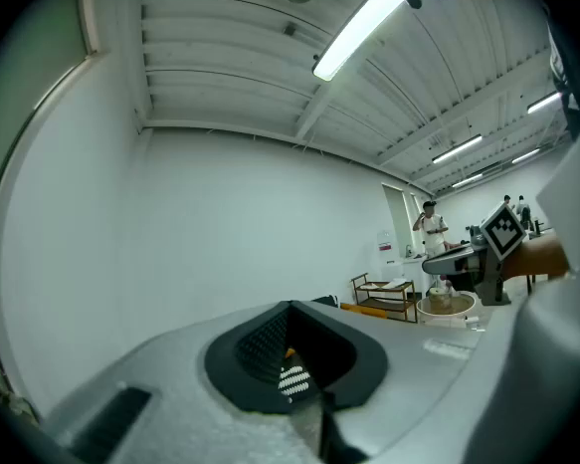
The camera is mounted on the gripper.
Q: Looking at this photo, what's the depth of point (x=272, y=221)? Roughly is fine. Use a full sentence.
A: In camera coordinates, point (x=272, y=221) has a depth of 161 cm.
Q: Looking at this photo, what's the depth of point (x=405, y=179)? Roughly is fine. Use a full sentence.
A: In camera coordinates, point (x=405, y=179) has a depth of 320 cm.
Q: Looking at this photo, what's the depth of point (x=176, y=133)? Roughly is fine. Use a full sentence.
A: In camera coordinates, point (x=176, y=133) has a depth of 132 cm.
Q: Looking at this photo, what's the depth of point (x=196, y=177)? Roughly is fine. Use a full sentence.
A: In camera coordinates, point (x=196, y=177) has a depth of 135 cm.
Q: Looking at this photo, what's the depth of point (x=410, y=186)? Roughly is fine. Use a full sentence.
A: In camera coordinates, point (x=410, y=186) has a depth of 364 cm.
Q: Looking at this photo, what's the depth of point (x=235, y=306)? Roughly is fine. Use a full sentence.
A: In camera coordinates, point (x=235, y=306) has a depth of 127 cm.
